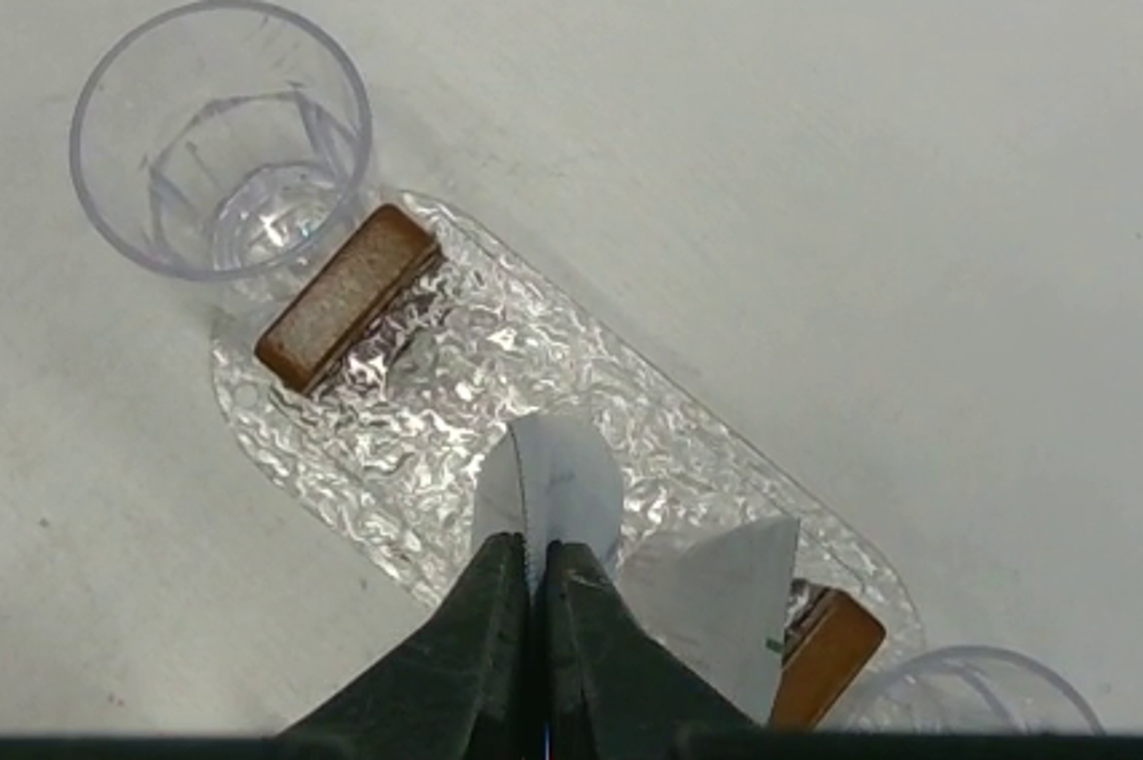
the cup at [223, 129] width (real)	84 millimeters
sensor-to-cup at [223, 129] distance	345 millimeters
